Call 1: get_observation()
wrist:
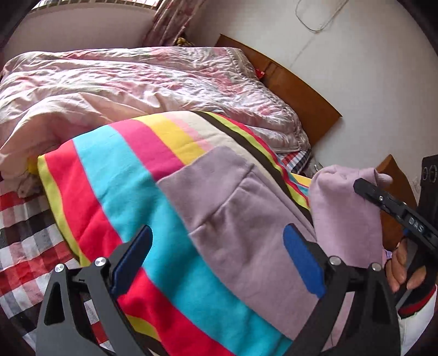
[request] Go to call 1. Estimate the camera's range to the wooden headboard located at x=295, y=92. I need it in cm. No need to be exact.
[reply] About 126cm.
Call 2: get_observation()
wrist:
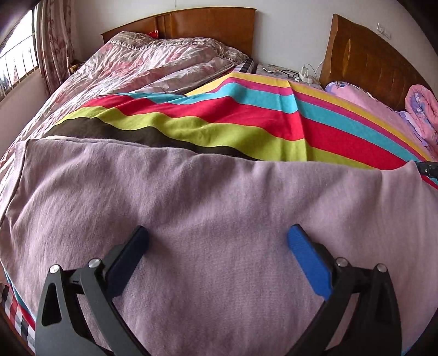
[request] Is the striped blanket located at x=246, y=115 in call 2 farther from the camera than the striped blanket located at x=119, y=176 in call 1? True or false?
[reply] True.
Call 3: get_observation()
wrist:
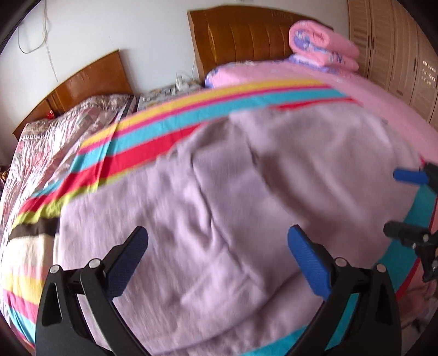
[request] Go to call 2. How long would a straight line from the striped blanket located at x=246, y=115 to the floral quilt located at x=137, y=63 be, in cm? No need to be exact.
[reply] About 115cm.
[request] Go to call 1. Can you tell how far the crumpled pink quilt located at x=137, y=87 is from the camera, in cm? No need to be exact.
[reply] About 43cm.
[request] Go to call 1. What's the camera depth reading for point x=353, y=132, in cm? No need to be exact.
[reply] About 111cm.
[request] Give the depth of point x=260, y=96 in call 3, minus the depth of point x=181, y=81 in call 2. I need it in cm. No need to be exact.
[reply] -28cm.
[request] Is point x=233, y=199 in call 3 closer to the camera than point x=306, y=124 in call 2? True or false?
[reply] True.
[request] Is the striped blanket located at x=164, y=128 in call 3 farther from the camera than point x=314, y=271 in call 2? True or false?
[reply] True.
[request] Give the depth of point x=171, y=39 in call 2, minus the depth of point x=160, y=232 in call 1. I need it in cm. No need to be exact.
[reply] 87cm.
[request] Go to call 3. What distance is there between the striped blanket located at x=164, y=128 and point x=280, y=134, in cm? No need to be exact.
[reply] About 22cm.
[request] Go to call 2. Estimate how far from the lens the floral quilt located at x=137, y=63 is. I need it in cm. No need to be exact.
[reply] About 86cm.
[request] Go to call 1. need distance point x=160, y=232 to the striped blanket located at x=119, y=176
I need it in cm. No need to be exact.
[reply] About 8cm.
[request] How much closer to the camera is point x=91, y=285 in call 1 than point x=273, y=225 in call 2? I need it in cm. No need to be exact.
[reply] 6cm.
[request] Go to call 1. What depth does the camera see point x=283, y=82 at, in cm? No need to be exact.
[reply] About 128cm.
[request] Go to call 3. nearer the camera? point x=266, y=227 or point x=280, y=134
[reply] Point x=266, y=227.
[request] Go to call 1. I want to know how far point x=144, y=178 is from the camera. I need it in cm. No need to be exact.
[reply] About 17cm.
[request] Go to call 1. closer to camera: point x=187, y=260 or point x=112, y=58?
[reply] Point x=187, y=260.
